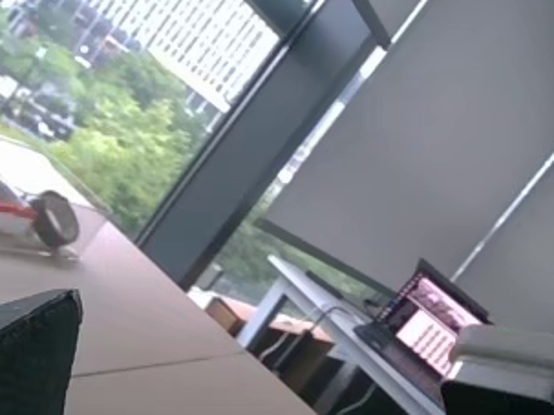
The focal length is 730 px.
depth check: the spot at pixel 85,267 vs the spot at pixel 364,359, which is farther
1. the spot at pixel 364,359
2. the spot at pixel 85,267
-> 1
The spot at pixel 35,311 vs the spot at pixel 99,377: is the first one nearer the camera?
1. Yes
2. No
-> 1
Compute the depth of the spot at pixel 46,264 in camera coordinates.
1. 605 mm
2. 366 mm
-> 1
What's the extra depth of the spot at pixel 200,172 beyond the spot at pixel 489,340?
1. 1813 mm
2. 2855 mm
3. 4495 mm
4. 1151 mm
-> 4
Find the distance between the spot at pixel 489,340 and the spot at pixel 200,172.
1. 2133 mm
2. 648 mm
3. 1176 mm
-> 3
